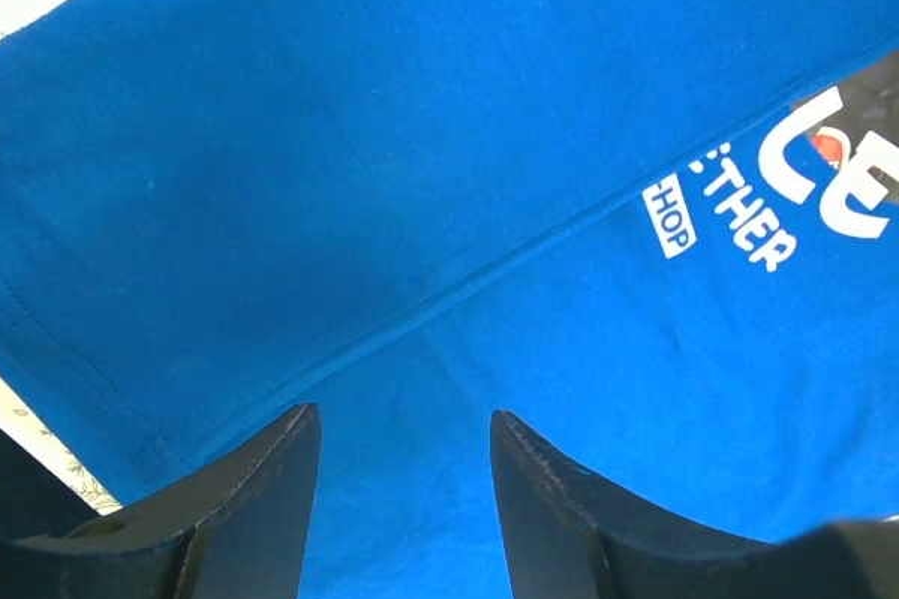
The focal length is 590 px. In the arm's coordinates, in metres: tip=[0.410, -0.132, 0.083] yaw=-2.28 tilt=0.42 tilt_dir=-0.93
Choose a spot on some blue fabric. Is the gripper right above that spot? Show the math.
Blue fabric: at (231, 202)
Going straight down, the gripper lands at: (386, 316)
Error right in the picture ≈ -0.048 m
Error up in the picture ≈ 0.042 m
Picture right, in the arm's axes = (cos(yaw), sin(yaw)) = (cos(-2.28), sin(-2.28)) = (-0.651, -0.759)
Picture up, in the arm's axes = (-sin(yaw), cos(yaw)) = (0.759, -0.651)
Move = error right × picture right + error up × picture up = -0.048 × (-0.651, -0.759) + 0.042 × (0.759, -0.651) = (0.063, 0.009) m
New position = tip + move = (0.410, -0.132) + (0.063, 0.009) = (0.473, -0.123) m
Distance to move = √(0.063² + 0.009²) = 0.064 m
Lined up (within 0.02 m)? 0.064 ≥ 0.02, so no
